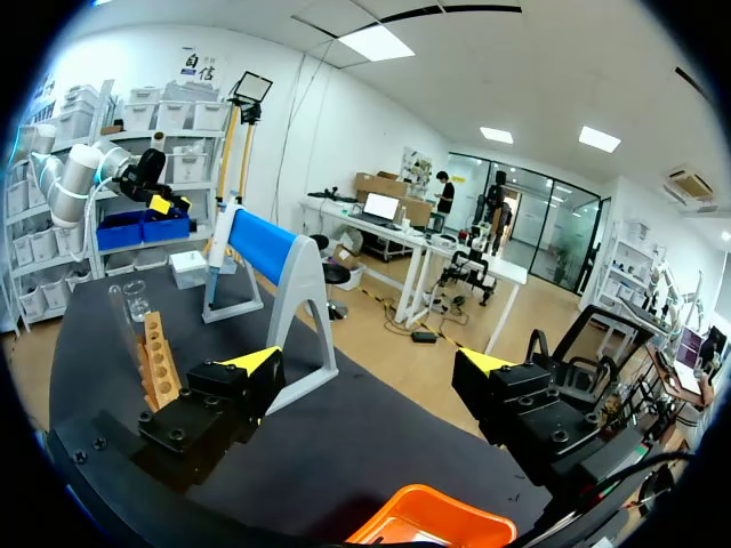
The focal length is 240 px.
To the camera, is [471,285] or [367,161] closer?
[471,285]

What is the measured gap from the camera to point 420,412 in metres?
0.361

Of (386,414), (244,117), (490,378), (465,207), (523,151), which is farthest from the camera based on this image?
(465,207)

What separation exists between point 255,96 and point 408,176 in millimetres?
3509

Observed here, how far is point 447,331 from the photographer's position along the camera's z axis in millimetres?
2035

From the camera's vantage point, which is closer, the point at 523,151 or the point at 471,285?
the point at 471,285

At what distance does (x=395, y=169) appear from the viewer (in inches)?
160.92

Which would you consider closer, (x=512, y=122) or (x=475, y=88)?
(x=475, y=88)

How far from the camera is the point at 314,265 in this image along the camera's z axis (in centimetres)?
28.9

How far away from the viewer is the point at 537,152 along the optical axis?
3633 mm

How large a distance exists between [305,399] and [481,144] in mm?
5821

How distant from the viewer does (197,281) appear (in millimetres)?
577

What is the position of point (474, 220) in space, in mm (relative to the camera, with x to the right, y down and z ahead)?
(1351, -592, 2880)

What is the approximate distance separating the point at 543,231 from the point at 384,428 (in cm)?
553.3

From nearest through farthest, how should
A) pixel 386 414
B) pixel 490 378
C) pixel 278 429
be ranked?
pixel 490 378
pixel 278 429
pixel 386 414

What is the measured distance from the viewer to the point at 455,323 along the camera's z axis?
2.185 metres

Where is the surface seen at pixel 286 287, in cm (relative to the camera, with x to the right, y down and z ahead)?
(-9.7, 2.4, 26.7)

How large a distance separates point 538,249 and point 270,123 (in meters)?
5.449

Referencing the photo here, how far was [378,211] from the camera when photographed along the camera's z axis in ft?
7.461

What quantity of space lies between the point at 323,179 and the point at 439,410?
9.516ft

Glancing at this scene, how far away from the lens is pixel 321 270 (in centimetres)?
30.1

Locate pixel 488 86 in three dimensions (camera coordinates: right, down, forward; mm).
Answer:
(1460, -2230, 2084)

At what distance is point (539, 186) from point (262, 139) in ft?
17.431
